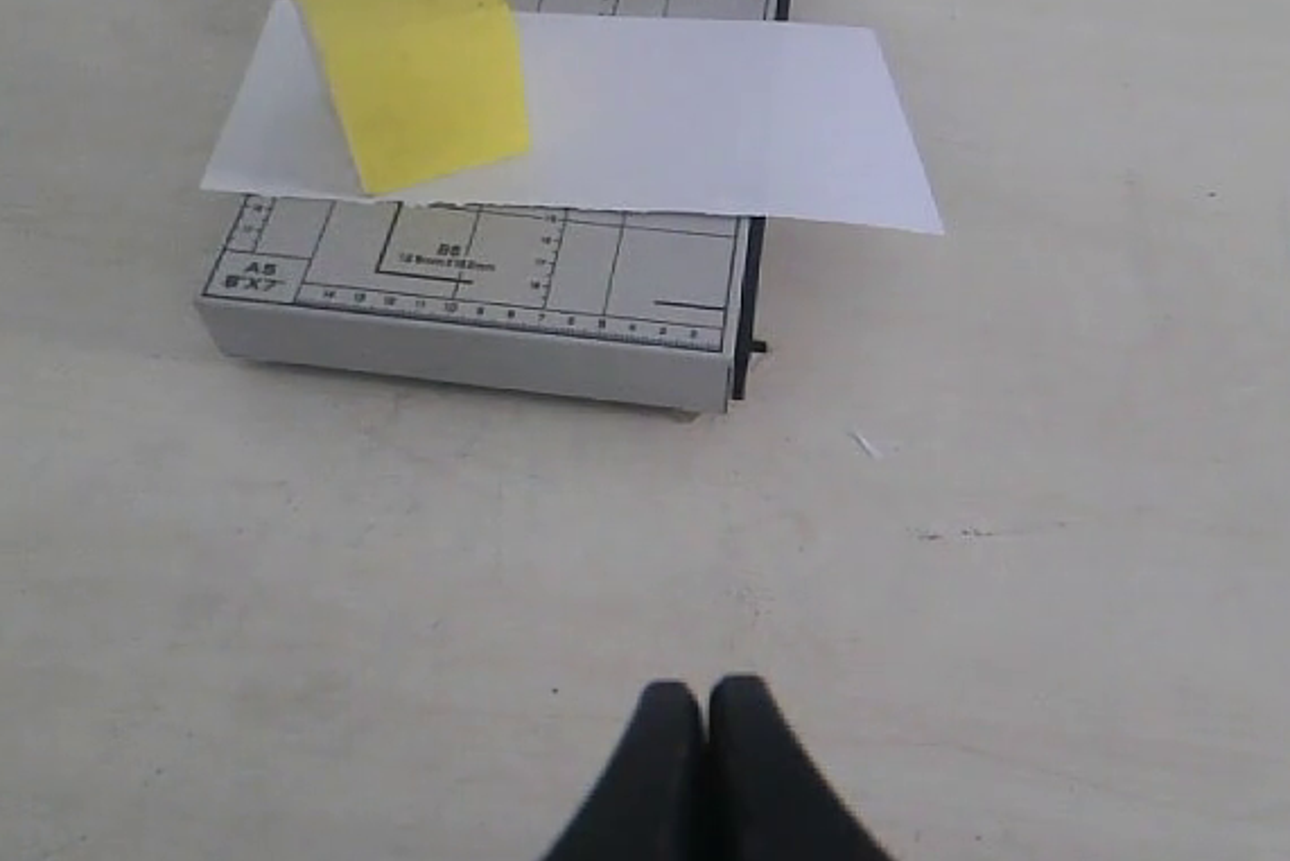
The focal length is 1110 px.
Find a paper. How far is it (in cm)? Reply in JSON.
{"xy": [416, 44], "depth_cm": 35.1}
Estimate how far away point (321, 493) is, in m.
0.372
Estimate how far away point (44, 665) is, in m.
0.339
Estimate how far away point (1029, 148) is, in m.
0.465
